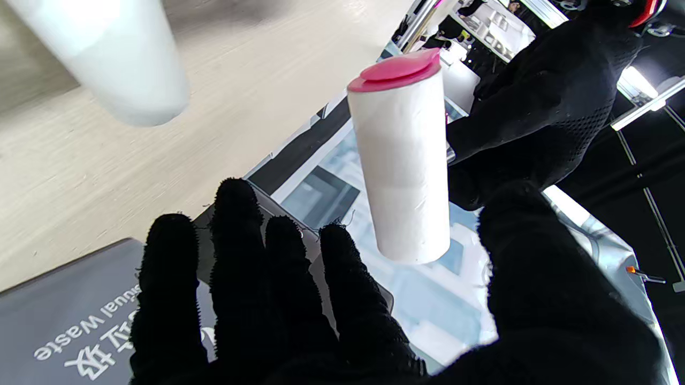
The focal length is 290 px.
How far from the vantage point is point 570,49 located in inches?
6.19

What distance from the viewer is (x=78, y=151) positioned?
0.562ft

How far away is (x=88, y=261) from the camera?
0.807 ft

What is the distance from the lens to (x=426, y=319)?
55.4cm

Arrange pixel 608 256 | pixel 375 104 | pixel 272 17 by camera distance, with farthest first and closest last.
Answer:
pixel 608 256
pixel 272 17
pixel 375 104

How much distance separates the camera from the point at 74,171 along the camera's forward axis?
0.178 m

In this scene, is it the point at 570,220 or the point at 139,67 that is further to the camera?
the point at 570,220

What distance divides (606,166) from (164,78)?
3.902m

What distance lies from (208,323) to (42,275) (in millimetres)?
129

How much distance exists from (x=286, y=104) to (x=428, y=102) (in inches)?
13.56

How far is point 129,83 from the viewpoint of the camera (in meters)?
0.116

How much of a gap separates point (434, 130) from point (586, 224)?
4.044ft

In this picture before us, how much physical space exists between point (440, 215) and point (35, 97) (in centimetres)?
20.8

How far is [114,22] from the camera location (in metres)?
0.093

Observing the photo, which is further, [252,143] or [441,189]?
[252,143]

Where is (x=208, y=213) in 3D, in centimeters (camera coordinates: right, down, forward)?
(-22.0, 2.8, 51.8)

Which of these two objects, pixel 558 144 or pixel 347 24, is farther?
pixel 347 24

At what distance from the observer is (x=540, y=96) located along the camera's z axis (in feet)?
0.497

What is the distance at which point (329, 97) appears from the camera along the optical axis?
677 millimetres

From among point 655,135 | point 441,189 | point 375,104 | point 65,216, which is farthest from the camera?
point 655,135

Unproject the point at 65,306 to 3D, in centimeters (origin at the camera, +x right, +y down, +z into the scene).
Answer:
(-19.1, 7.8, 20.5)

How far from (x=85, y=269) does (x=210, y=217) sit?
28.2cm

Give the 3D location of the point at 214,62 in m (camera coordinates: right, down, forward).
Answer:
(-0.093, -0.105, 0.228)
